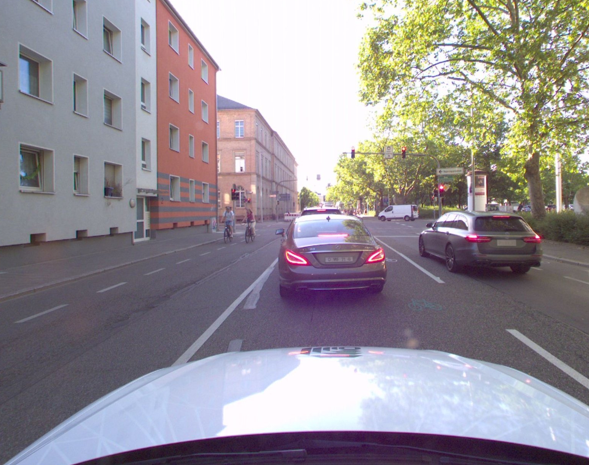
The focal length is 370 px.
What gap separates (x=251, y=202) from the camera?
45.1 metres

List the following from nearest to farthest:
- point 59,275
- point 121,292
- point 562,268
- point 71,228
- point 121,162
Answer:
1. point 121,292
2. point 562,268
3. point 59,275
4. point 71,228
5. point 121,162

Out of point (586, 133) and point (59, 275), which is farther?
point (586, 133)

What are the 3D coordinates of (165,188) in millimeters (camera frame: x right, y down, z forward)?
(-6582, -2281, 19618)

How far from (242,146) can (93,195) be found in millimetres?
32178

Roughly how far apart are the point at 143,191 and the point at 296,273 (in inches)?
525

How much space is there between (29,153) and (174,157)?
930cm

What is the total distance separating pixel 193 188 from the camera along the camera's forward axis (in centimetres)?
2368

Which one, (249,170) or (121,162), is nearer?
(121,162)

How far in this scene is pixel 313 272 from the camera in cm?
573

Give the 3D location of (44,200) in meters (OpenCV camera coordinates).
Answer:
(-7.36, -1.00, 11.65)

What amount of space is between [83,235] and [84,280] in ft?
15.8

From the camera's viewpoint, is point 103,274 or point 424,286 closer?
point 424,286

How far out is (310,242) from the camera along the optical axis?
19.2ft

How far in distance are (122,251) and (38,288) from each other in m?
6.39

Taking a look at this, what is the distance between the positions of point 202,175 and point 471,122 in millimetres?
17047

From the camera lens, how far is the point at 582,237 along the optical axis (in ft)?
39.1

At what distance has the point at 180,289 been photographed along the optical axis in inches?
312

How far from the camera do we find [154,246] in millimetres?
16689

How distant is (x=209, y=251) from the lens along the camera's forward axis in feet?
49.1

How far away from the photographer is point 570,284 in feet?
22.9

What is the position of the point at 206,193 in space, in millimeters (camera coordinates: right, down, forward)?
(-6038, -2778, 26443)

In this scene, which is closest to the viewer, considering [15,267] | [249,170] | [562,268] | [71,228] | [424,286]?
[424,286]
